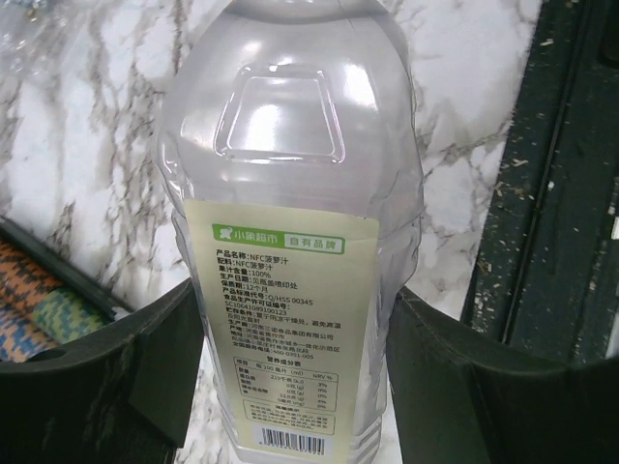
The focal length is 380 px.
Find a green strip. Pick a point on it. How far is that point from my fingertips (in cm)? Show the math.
Where the fingertips would meet: at (295, 284), depth ≈ 14.9 cm
Green strip: at (233, 234), depth ≈ 10.1 cm
Forward = object depth − fingertip depth = 10.1 − 14.9 = -4.8 cm
Right of the fingertips ≈ -1.5 cm
Down from the fingertips ≈ -1.9 cm
Total distance = √(forward² + right² + down²) = √((-4.8)² + (-1.5)² + (-1.9)²) = 5.4 cm
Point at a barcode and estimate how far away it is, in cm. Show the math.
Pixel: (284, 440)
Opposite edges: (262, 436), (324, 447)
Apparent span = √((324 − 262)² + (447 − 436)²) = 63 px
Actual span ≈ 2.6 cm
Distance = focal length × actual span / apparent span = 380 × 2.6 / 63 = 15.7 cm
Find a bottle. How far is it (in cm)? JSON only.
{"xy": [284, 125], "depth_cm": 9.0}
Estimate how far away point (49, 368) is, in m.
0.061
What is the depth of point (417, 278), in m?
0.295
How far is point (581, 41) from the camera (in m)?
0.294
